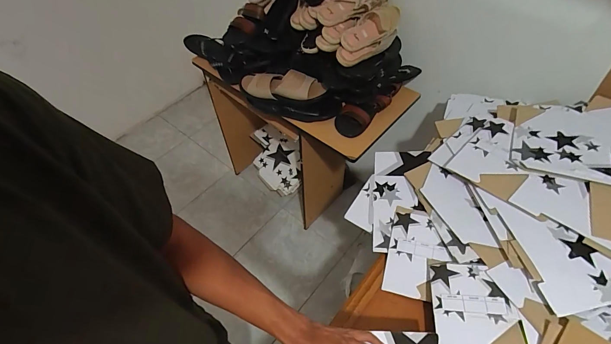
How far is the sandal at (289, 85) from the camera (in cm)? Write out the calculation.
Edge pixels: (240, 86), (325, 88)
Actual span ≈ 27.8 cm
Span in the image = √((325 - 240)² + (88 - 86)²) = 85 px
Focal length ≈ 320 px
Depth = focal length × actual span / span in the image = 320 × 27.8 / 85 = 104.7 cm
